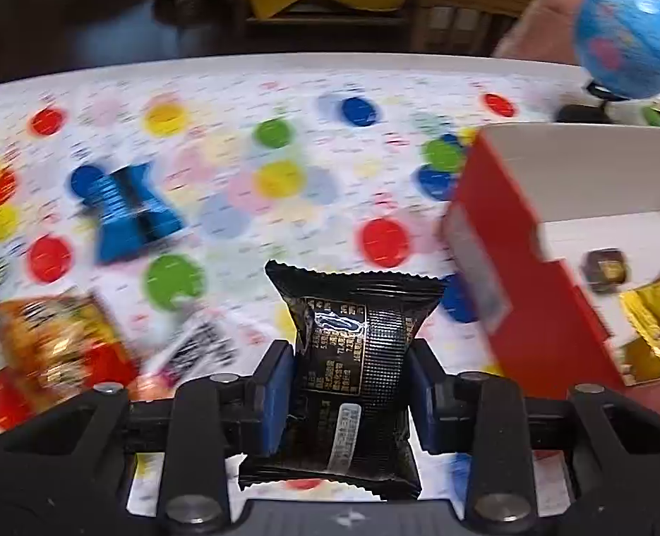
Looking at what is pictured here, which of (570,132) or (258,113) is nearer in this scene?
(570,132)

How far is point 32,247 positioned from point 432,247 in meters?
0.323

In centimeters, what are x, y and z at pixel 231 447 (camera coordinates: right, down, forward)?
(-2.0, 3.7, 10.2)

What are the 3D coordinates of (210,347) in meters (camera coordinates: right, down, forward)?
(-0.070, 0.047, 0.305)

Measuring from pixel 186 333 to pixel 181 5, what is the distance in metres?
2.287

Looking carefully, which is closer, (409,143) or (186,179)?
(186,179)

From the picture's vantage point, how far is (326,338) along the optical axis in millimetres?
141

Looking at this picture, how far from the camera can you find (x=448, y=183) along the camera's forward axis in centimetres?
47.5

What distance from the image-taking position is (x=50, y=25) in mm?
2026

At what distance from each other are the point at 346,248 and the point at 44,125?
331mm

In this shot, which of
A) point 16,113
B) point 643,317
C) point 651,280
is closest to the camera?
point 643,317

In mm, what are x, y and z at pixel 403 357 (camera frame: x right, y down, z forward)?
(19, 24, 139)

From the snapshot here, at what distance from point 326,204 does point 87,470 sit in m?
0.381

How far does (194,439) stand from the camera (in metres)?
0.081

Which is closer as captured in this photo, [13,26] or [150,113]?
[150,113]

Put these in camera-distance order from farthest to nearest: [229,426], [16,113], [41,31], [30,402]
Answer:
[41,31] > [16,113] > [30,402] > [229,426]

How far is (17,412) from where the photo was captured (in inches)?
11.39

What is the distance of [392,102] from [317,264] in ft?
0.809

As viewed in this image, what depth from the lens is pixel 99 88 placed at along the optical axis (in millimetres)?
512

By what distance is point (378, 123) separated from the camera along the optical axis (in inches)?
20.61

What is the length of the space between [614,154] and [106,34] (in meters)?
2.217

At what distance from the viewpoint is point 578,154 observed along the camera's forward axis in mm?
400

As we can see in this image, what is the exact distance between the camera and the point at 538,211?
442 millimetres
